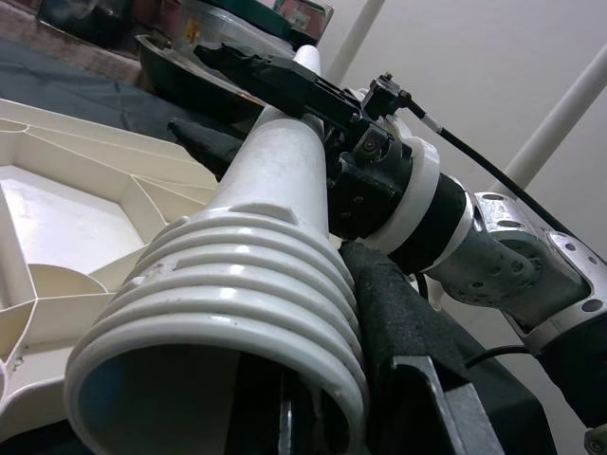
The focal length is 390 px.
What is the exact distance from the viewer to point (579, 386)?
0.21 meters

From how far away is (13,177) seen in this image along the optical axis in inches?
11.90

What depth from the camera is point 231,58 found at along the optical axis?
0.15 metres

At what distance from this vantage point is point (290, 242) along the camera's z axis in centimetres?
6.7

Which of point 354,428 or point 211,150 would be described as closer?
point 354,428

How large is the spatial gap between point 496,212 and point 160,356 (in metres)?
0.19

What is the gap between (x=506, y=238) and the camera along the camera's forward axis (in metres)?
0.20

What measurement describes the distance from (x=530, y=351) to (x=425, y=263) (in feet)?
0.36

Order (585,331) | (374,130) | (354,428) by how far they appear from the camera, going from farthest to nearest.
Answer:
1. (585,331)
2. (374,130)
3. (354,428)

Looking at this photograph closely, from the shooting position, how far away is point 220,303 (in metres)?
0.06

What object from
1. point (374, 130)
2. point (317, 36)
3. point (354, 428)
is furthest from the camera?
point (317, 36)

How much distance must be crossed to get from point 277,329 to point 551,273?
0.695 ft

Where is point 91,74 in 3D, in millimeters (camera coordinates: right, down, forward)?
(-359, -260, 641)

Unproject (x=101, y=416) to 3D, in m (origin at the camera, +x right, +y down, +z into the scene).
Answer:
(-0.036, 0.033, 0.068)

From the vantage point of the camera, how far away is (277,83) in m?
0.16

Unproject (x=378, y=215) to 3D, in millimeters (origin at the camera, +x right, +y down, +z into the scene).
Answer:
(35, -6, 180)

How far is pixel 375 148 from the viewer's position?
170 mm

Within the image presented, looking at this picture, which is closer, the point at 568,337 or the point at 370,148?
the point at 370,148

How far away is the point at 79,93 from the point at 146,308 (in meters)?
0.58

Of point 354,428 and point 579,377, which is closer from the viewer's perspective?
point 354,428

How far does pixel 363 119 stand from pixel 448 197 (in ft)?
0.18

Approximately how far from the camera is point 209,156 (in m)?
0.18

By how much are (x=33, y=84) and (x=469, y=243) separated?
54.2 cm
